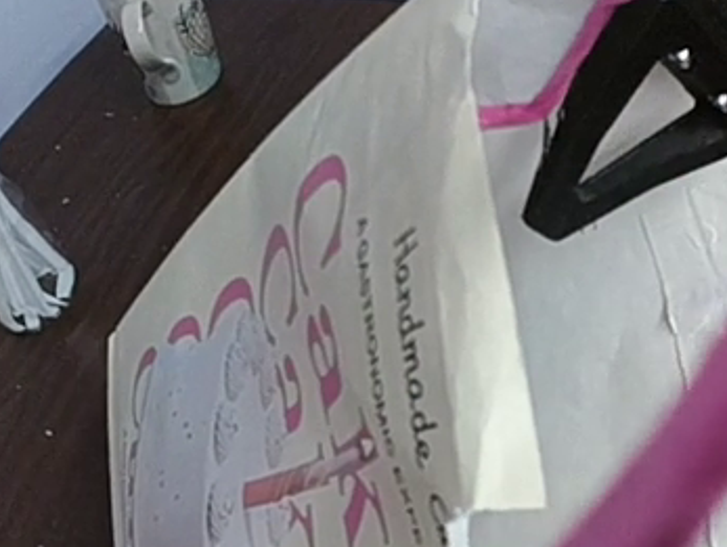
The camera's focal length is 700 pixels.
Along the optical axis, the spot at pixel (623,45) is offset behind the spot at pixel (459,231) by 4.9 cm.
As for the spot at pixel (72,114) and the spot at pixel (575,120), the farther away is the spot at pixel (72,114).
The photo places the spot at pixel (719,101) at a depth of 16.9 cm.
